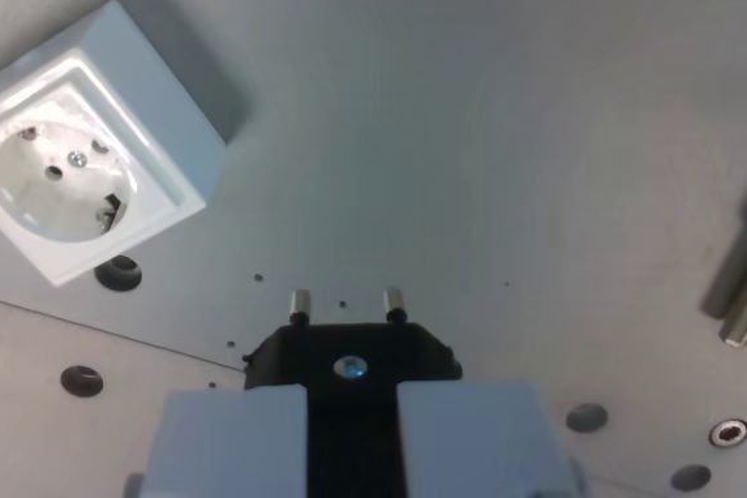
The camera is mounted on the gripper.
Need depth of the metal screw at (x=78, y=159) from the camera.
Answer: approx. 257 millimetres
